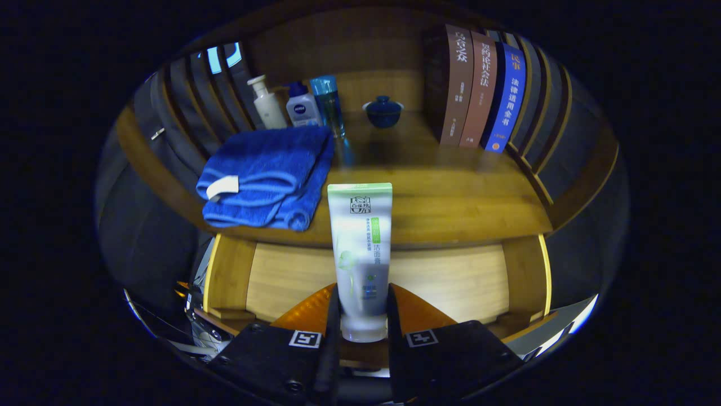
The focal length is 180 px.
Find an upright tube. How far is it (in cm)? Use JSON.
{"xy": [360, 248], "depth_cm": 10.6}
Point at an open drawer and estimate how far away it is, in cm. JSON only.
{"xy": [450, 282], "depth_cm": 25.9}
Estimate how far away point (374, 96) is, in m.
0.342
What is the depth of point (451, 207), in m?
0.208
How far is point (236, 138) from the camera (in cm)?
22.2
